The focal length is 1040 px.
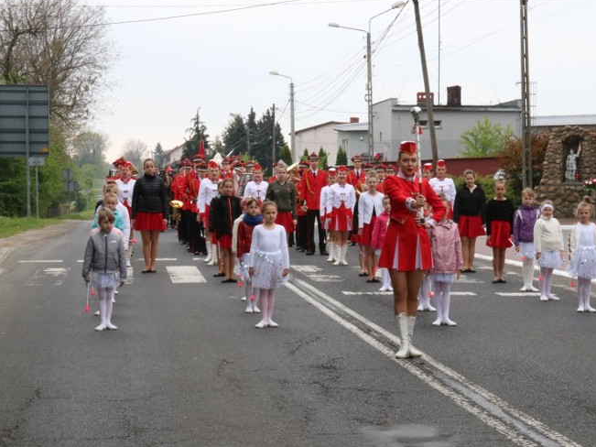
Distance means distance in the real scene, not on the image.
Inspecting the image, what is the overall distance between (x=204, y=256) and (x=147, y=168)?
4616 mm

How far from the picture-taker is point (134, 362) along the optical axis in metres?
9.46

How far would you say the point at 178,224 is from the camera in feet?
92.6

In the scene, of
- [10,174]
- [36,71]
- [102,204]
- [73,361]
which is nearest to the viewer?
[73,361]

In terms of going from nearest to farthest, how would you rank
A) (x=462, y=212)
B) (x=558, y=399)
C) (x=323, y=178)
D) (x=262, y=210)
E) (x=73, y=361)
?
(x=558, y=399) → (x=73, y=361) → (x=262, y=210) → (x=462, y=212) → (x=323, y=178)

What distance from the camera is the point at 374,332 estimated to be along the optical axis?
1128 cm

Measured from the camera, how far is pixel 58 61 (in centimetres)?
5932

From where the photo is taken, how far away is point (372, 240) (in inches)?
616

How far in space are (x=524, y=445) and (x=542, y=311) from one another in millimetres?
7019

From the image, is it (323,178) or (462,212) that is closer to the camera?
(462,212)

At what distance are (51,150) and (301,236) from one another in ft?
100.0

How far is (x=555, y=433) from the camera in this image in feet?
21.8

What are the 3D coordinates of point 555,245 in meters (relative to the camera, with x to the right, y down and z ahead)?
(3.63, 0.32, 14.52)

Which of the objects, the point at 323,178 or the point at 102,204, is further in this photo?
the point at 323,178

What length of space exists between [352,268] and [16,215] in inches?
1224

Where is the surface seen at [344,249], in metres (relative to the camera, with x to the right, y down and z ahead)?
(0.94, 0.53, 20.91)

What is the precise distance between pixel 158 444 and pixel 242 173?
18.5 m

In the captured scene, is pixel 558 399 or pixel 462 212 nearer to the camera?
pixel 558 399

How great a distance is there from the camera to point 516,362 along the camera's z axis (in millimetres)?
9338

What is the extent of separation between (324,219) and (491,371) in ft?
41.0

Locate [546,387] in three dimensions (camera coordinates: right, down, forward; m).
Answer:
(1.97, 1.30, 8.18)

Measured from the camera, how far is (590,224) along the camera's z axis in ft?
43.8

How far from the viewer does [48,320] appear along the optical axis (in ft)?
40.8
